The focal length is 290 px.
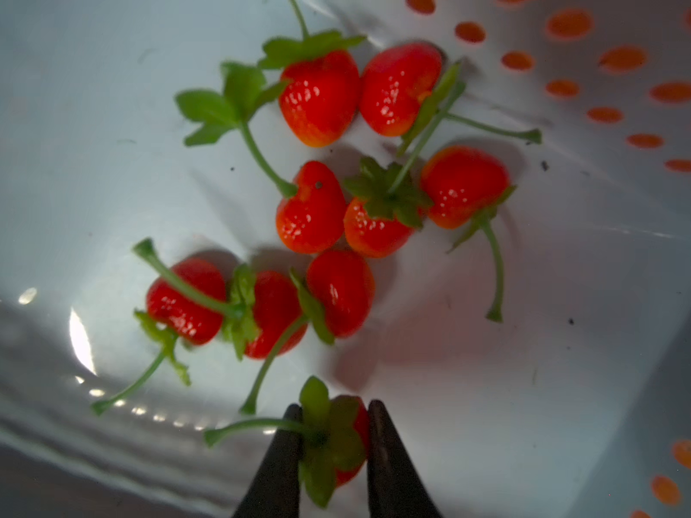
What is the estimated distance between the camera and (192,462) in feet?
0.378

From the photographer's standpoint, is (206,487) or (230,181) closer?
(230,181)

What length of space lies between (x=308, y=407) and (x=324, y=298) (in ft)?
0.096

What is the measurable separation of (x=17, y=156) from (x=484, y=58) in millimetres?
147

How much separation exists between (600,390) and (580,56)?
119 mm

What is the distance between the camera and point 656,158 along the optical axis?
0.295ft

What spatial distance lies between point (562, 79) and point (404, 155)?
0.147ft

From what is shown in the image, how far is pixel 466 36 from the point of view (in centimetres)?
7.9

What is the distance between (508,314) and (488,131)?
0.063 meters

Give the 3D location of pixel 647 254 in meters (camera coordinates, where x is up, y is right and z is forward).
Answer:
(0.002, 0.114, 0.113)

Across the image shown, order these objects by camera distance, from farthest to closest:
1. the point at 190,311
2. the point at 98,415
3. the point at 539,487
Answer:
the point at 539,487, the point at 98,415, the point at 190,311

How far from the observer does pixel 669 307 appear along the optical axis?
118 mm

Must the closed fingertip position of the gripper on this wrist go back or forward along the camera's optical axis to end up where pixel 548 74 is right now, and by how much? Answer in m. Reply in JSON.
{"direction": "back", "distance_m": 0.017}

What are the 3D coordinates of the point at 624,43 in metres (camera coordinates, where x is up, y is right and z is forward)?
(0.043, 0.059, 0.062)

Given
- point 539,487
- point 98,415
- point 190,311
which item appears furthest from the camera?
point 539,487

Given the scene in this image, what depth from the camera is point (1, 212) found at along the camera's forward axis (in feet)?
0.304

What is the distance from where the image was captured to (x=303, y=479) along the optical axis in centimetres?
7.5

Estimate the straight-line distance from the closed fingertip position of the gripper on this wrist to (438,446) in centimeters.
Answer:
5.3

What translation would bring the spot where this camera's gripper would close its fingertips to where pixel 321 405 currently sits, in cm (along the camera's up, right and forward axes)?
(1.1, -0.5, -1.4)

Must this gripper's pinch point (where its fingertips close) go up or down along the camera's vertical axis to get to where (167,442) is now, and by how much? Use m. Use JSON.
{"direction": "down", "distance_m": 0.018}

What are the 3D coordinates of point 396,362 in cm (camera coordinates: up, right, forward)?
(-3.7, 1.9, 11.4)

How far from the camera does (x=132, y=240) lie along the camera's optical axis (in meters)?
0.098

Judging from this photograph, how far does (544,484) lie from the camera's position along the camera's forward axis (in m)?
0.129

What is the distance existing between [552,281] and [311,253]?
0.301 ft

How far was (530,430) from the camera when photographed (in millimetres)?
123

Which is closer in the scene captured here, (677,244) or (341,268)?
(341,268)

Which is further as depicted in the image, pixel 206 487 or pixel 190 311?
pixel 206 487
